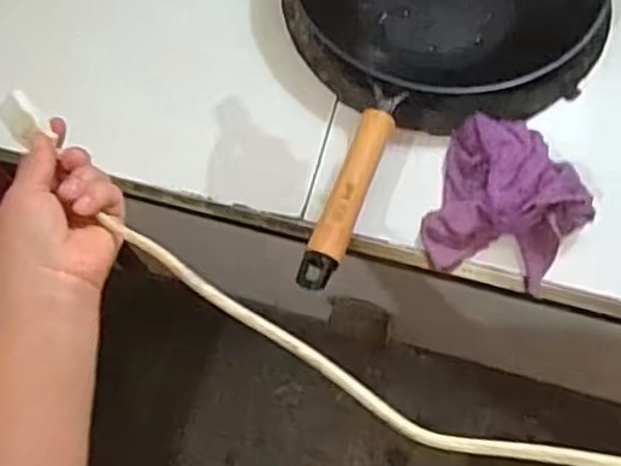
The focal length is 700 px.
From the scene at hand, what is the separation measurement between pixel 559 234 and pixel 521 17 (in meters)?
0.246

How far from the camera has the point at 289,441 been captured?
4.535ft

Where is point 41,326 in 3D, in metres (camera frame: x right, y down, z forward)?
(-0.150, 0.050, 0.395)

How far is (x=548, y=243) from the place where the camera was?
0.644 m

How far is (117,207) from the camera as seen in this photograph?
45.5 centimetres

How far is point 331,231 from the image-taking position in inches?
23.50

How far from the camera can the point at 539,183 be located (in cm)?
62.0

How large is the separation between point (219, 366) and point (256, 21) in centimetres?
82.3

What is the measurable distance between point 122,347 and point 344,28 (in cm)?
90.8

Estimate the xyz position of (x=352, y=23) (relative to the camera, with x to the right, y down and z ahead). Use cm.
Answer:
(4.6, -23.4, 75.6)

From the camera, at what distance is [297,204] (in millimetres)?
666

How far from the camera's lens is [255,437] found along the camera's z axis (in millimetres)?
1386

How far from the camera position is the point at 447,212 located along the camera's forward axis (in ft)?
2.117

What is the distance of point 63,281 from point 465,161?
39.3cm

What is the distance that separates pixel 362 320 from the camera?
1.130 meters

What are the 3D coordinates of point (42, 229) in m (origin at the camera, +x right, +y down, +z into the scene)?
(-0.158, -0.003, 0.410)
